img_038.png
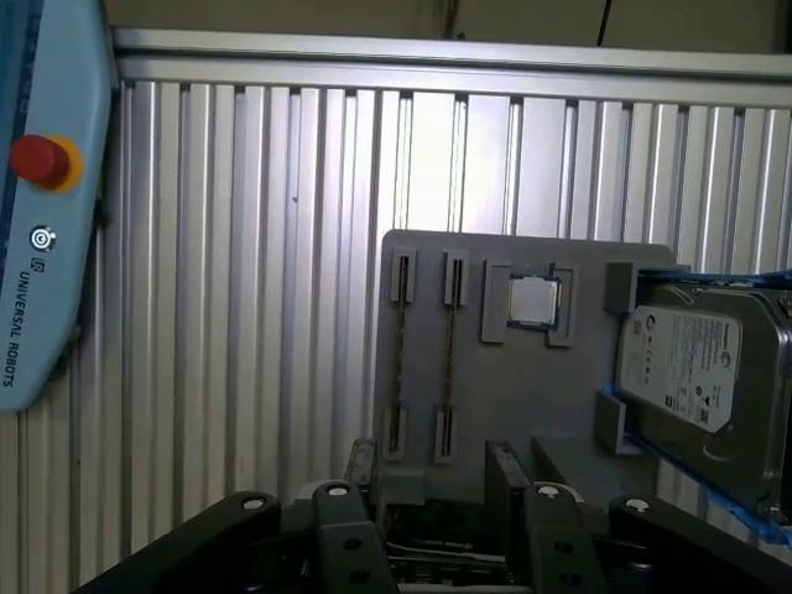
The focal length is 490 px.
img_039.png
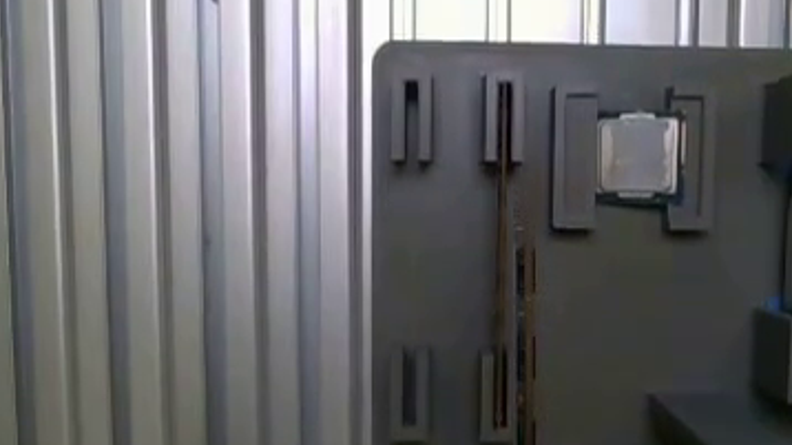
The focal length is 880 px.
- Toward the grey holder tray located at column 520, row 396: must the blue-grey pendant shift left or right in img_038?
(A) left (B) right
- B
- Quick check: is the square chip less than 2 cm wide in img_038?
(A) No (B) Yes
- A
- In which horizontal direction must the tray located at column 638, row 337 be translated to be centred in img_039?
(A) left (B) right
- A
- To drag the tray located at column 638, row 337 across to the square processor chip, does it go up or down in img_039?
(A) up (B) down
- A
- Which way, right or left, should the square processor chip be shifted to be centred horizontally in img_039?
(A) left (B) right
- A
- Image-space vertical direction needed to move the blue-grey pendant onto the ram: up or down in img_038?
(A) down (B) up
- A
